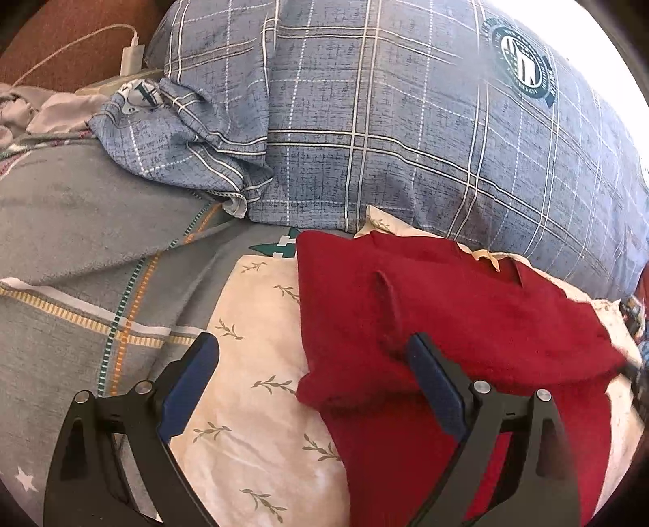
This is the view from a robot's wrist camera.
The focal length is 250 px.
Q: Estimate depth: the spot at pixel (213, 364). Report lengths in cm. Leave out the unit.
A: 10.0
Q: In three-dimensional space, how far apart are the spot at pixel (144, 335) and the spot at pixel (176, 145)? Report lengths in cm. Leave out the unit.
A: 17.7
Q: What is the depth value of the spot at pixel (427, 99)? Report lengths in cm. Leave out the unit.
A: 22.4
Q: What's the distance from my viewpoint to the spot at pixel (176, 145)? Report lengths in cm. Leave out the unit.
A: 19.9
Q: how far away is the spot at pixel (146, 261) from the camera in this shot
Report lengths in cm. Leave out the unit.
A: 16.0
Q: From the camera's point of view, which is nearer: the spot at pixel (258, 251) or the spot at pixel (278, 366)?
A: spot at pixel (278, 366)
